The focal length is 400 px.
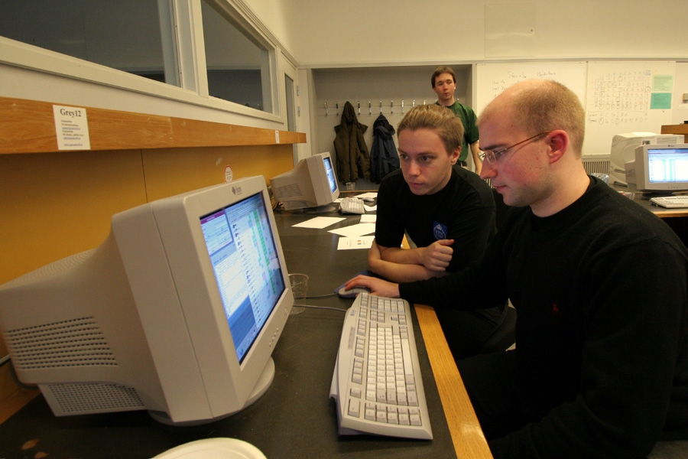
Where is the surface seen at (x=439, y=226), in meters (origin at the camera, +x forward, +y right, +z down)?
(1.45, 0.35, -0.01)

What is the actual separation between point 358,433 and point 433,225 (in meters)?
0.98

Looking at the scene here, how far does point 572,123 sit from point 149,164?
1.27 m

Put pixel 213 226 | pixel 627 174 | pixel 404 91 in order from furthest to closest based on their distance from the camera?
pixel 404 91, pixel 627 174, pixel 213 226

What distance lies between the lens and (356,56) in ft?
14.7

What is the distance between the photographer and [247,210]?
0.80 m

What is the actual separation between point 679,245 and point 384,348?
1.93 ft

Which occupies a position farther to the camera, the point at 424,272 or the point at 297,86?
the point at 297,86

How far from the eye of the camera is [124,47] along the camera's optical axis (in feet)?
13.7

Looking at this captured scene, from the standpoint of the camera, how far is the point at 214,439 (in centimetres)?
54

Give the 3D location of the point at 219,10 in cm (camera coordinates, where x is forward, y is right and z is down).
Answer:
(234, -73, -129)

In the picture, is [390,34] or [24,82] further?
[390,34]

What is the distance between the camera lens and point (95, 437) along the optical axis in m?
0.65

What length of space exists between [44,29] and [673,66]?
250 inches

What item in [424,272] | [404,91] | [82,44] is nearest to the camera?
[424,272]

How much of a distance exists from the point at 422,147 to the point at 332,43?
12.0 feet

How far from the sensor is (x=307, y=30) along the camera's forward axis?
445 cm

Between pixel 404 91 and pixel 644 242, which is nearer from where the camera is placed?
pixel 644 242

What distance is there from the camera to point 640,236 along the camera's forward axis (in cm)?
70

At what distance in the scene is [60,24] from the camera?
3.38 metres

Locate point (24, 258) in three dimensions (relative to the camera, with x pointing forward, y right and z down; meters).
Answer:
(0.88, -0.70, 0.06)

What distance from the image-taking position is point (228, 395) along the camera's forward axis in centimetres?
58

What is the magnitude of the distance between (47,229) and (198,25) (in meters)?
1.29
